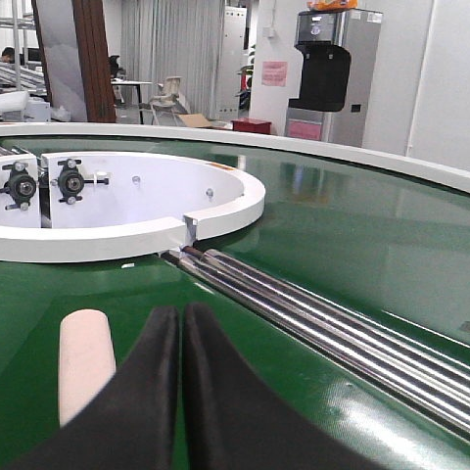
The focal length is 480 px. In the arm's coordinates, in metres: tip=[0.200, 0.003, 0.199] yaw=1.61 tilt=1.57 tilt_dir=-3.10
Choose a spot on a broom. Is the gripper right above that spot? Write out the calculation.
Broom: pixel (86, 367)
Going straight down, the gripper lands: below the picture
Error right in the picture ≈ -0.051 m
Error up in the picture ≈ 0.169 m
Picture right, in the arm's axes = (cos(yaw), sin(yaw)) = (cos(1.61), sin(1.61)) = (-0.039, 0.999)
Picture up, in the arm's axes = (-sin(yaw), cos(yaw)) = (-0.999, -0.039)
Move = error right · picture right + error up · picture up = -0.051 · (-0.039, 0.999) + 0.169 · (-0.999, -0.039) = (-0.167, -0.058) m
Goal = tip + move = (0.200, 0.003) + (-0.167, -0.058) = (0.033, -0.055) m
Length of the move = √((-0.167)² + (-0.058)²) = 0.177 m
Lined up (within 0.02 m)? 0.177 ≥ 0.02, so no
